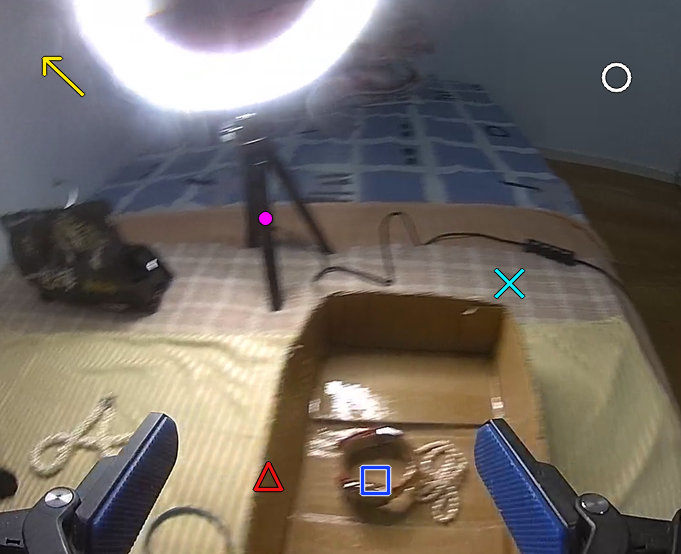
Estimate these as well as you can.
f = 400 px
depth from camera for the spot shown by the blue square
Approximately 26.2 cm.
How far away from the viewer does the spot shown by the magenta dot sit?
Approximately 40.2 cm.
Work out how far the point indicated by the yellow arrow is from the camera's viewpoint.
Approximately 55.6 cm.
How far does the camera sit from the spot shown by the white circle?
Approximately 123.8 cm.
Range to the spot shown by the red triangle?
Approximately 22.3 cm.
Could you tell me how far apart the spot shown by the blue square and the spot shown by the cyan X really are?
Approximately 27.6 cm.
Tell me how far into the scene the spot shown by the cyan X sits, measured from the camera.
Approximately 42.8 cm.
